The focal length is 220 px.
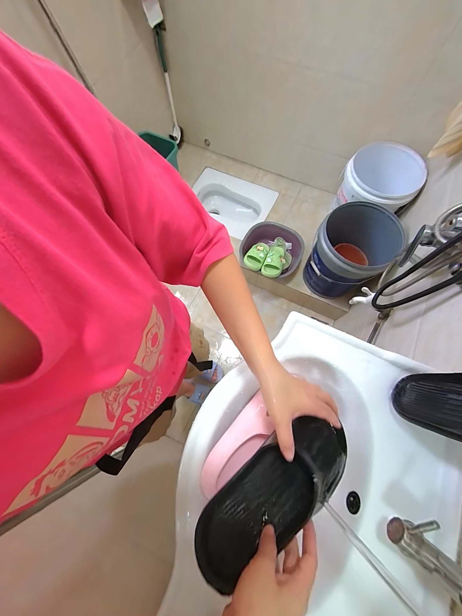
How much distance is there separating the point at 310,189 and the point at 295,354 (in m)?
1.312

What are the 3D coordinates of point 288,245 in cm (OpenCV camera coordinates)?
(31.4, -34.0, 122.5)

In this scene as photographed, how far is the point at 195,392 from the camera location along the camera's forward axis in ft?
3.708

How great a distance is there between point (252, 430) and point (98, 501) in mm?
464

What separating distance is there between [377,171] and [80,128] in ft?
4.076

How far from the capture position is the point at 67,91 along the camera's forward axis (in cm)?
14.3

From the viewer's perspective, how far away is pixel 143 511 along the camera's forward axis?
0.559 metres

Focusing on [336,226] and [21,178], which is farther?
[336,226]

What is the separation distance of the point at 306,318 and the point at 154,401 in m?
0.303

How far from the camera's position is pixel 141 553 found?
45.7 centimetres

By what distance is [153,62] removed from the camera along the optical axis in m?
1.086

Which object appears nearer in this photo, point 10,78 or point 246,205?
point 10,78

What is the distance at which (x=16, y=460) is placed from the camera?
0.470 ft

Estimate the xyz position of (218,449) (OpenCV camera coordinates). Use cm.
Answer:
(-2.0, 23.4, 37.0)

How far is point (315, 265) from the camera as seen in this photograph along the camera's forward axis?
3.301ft

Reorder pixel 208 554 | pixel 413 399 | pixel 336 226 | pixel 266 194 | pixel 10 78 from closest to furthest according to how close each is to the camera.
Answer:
1. pixel 10 78
2. pixel 208 554
3. pixel 413 399
4. pixel 336 226
5. pixel 266 194

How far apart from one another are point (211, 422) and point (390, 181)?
4.117 feet

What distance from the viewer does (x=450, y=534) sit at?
0.310 meters

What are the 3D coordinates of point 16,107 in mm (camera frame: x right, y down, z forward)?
(-116, -108, 121)

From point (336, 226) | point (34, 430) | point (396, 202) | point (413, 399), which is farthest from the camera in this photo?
point (336, 226)

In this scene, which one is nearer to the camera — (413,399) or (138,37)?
(413,399)

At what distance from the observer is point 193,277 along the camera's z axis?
300 millimetres

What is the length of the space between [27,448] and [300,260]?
1.253 meters
